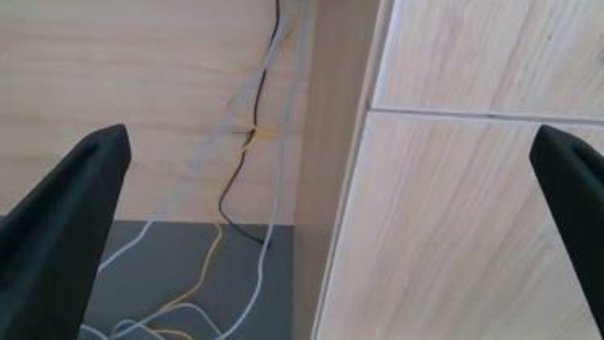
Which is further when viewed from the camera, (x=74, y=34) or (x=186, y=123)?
(x=186, y=123)

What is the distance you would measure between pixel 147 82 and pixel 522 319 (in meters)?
0.740

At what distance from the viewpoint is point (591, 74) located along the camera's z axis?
1.111ft

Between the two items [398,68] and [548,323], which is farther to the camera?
[548,323]

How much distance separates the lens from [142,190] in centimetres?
122.5

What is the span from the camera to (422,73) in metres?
0.335

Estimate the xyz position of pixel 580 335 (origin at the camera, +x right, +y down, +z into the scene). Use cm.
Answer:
(32.9, 19.6, 63.8)

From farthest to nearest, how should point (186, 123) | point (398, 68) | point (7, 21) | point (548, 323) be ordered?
point (186, 123) > point (7, 21) > point (548, 323) > point (398, 68)

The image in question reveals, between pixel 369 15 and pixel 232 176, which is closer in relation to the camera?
pixel 369 15

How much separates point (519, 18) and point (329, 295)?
13.75 inches

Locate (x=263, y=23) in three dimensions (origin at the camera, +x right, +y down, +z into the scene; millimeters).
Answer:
(-63, -244, 901)

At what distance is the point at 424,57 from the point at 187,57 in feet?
2.299

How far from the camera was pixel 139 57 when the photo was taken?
0.959 metres

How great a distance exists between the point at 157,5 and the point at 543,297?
2.334 ft

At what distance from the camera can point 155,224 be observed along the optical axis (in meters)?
1.289

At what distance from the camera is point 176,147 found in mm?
1120

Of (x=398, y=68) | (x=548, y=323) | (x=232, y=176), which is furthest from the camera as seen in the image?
(x=232, y=176)

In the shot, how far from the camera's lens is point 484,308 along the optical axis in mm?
584

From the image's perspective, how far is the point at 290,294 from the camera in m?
1.193

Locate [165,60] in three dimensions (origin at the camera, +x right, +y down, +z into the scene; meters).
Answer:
(-0.244, -0.195, 0.964)

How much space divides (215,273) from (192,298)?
0.251 feet

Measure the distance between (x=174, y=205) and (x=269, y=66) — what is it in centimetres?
47.0

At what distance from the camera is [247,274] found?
1.217m
